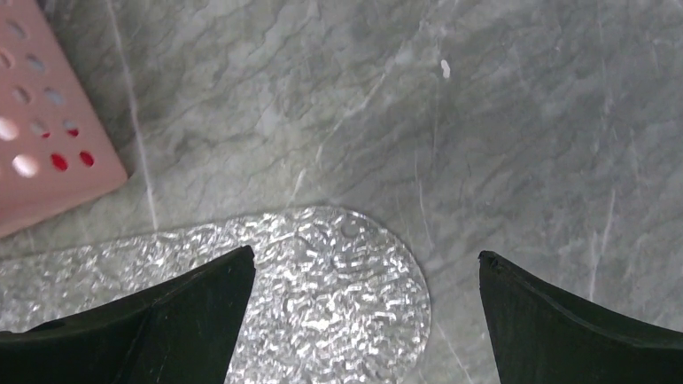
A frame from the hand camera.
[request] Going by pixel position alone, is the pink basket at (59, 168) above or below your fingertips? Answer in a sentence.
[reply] The pink basket at (59, 168) appears above the fingertips in the photo.
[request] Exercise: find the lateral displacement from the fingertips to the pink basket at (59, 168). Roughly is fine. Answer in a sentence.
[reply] I'd say 13 centimetres left.
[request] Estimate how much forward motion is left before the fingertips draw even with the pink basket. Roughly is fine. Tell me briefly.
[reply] 3 centimetres in the pointing direction.
